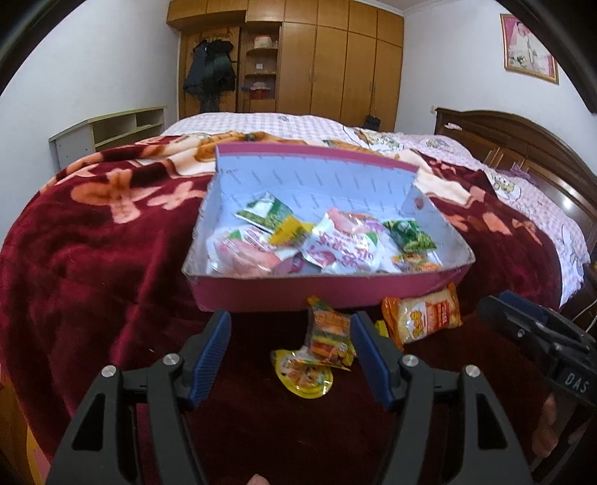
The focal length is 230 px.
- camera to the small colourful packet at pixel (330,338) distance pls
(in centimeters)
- 16.2 cm.
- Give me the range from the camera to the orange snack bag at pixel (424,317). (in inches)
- 6.8 in.
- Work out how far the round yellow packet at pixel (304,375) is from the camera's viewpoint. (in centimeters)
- 15.0 cm.
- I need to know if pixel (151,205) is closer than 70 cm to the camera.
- Yes.
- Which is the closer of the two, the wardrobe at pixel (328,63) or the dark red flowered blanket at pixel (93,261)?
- The dark red flowered blanket.
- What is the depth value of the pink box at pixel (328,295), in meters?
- 0.173 m.
